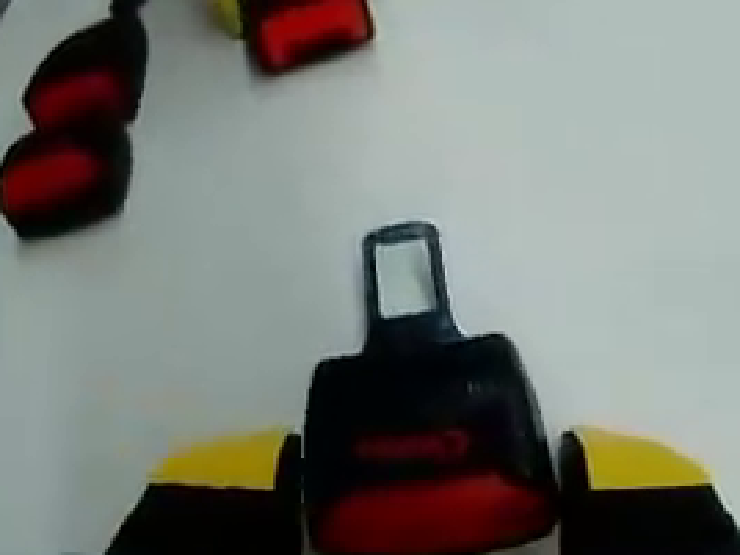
Comparing the spot at pixel (89, 205) with the spot at pixel (490, 318), the object at greater depth is the spot at pixel (89, 205).
The spot at pixel (89, 205) and the spot at pixel (120, 418) sit about 82 mm from each other.
The camera is separated from the spot at pixel (120, 418) by 157 mm.
Looking at the spot at pixel (625, 172) and the spot at pixel (614, 456), what sits nearer the lens is the spot at pixel (614, 456).
From the viewpoint of this photo, the spot at pixel (103, 329) is 177 mm away.
The Euclidean distance from the spot at pixel (103, 329) to the spot at pixel (625, 172) measures 175 mm.
The distance from the camera to the spot at pixel (459, 48) is 223 mm.
